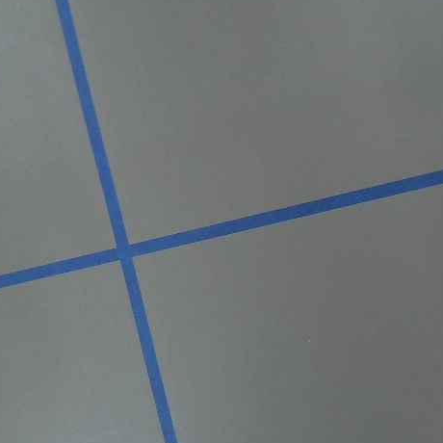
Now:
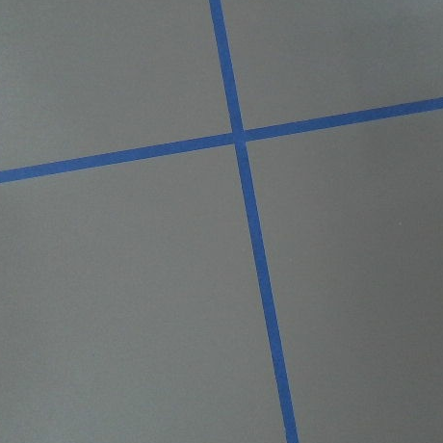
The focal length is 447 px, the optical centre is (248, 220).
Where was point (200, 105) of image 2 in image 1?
[83, 217]
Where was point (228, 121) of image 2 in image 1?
[112, 237]
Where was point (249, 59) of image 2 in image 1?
[132, 161]
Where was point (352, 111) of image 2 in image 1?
[252, 212]
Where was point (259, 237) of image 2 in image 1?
[157, 357]
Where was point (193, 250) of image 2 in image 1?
[89, 373]
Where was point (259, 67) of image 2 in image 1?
[144, 170]
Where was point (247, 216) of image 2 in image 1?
[143, 335]
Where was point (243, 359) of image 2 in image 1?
out of view
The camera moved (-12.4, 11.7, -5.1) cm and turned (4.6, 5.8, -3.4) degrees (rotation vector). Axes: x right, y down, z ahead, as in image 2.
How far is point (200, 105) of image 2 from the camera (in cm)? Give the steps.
In image 1: (83, 217)
Lens distortion: small
With the camera's turn undone = (83, 217) rotated by (-4.6, -5.8, 3.4) degrees = (28, 242)
Disparity in x = 28 - 200 = -172 px
Pixels from centre = 28 - 248 = -220 px
Depth = (focal length × move right - pixels from centre × move ahead) / disparity = (447 × (-12.4) - (-220) × (-5.1)) / (-172) = (-5542.8 - 1122) / (-172) = -6664.8 / (-172) = 38.7 cm
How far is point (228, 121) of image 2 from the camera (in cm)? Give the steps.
In image 1: (112, 237)
Lens distortion: small
With the camera's turn undone = (112, 237) rotated by (-4.6, -5.8, 3.4) degrees = (58, 265)
Disparity in x = 58 - 228 = -170 px
Pixels from centre = 58 - 248 = -190 px
Depth = (focal length × move right - pixels from centre × move ahead) / disparity = (447 × (-12.4) - (-190) × (-5.1)) / (-170) = (-5542.8 - 969) / (-170) = -6511.8 / (-170) = 38.3 cm
